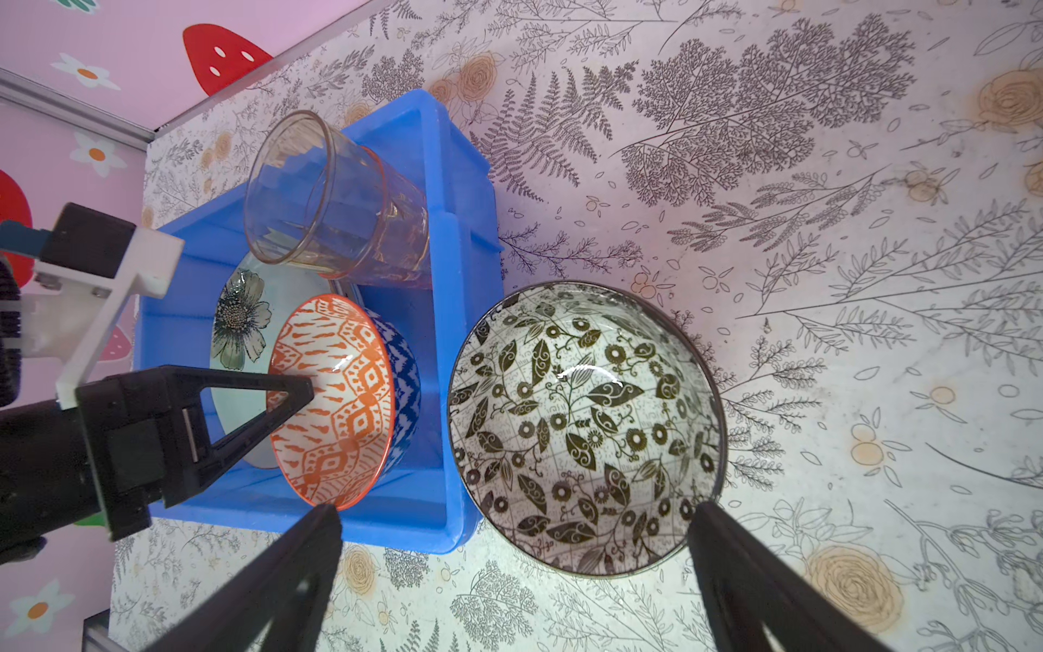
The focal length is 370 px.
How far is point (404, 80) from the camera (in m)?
0.36
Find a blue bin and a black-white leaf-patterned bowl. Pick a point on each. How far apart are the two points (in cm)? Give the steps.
Blue bin: at (418, 512), depth ~ 21.6 cm
Black-white leaf-patterned bowl: at (588, 438), depth ~ 19.8 cm
Difference in the image plane ~ 10.7 cm
Depth difference = 21.6 - 19.8 = 1.8 cm
Total distance = sqrt(difference in the image plane**2 + depth difference**2) = sqrt(10.7**2 + 1.8**2) = 10.9 cm
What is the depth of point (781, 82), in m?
0.22
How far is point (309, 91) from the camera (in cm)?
42.8
